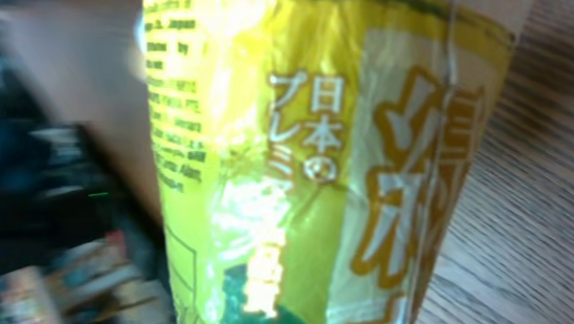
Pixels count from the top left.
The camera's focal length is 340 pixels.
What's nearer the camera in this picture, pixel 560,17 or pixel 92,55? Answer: Pretty sure it's pixel 560,17.
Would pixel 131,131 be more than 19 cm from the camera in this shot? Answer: Yes
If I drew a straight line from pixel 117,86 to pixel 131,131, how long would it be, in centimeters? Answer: Around 5.0 cm.
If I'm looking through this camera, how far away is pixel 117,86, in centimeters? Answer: Approximately 36.5 cm.
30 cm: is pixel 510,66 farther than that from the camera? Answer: No
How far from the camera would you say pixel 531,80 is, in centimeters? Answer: Maybe 12.4 cm.
